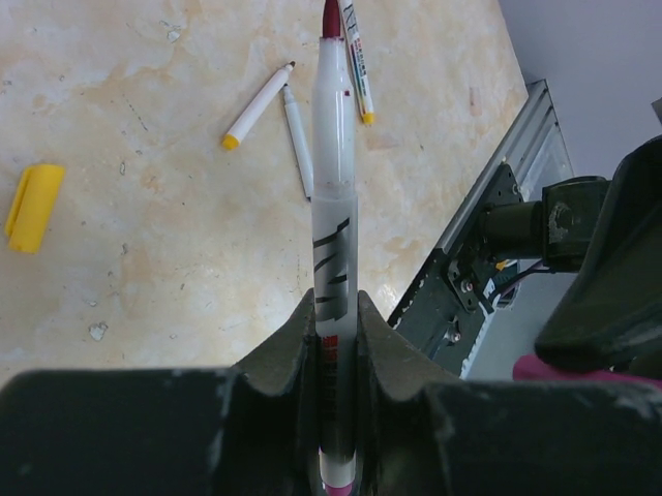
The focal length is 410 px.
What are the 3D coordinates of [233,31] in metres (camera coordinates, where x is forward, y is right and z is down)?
(0.260, -0.067, -0.141)

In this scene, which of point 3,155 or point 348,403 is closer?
point 348,403

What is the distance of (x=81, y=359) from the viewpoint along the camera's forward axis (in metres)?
0.198

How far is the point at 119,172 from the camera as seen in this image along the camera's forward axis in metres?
0.212

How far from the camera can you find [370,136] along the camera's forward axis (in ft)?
1.142

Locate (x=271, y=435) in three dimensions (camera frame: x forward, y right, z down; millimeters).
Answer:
(51, -8, 24)

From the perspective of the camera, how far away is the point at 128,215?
215 mm

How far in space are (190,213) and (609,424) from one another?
23.5 centimetres

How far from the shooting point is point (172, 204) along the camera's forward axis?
0.231 metres

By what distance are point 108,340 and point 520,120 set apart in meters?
0.564

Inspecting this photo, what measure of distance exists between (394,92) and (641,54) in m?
0.403

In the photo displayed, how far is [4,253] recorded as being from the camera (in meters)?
0.179

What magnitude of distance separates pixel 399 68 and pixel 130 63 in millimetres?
245

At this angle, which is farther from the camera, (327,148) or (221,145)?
(221,145)

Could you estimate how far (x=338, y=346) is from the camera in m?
0.097

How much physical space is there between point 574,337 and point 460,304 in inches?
14.47

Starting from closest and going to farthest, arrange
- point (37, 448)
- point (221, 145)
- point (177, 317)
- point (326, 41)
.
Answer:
point (37, 448) < point (326, 41) < point (177, 317) < point (221, 145)

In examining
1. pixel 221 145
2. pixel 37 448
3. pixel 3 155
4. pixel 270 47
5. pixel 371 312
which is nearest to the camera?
pixel 37 448

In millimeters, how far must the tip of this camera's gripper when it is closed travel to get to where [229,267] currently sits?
126

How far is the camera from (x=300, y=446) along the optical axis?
72mm

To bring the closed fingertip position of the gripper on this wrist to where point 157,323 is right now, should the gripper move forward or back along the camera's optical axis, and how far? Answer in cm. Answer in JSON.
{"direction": "forward", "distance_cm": 7.5}

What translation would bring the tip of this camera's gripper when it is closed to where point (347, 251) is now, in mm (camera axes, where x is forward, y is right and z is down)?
(-62, 1, -18)

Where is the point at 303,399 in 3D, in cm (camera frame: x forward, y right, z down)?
(7.6, -0.6, 2.8)

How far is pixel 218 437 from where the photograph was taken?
0.034 metres

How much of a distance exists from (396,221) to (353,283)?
28.3 cm

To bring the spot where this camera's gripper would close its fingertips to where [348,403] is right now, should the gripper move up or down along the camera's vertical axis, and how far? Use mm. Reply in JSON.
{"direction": "down", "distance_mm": 21}

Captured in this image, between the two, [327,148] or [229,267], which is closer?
[327,148]
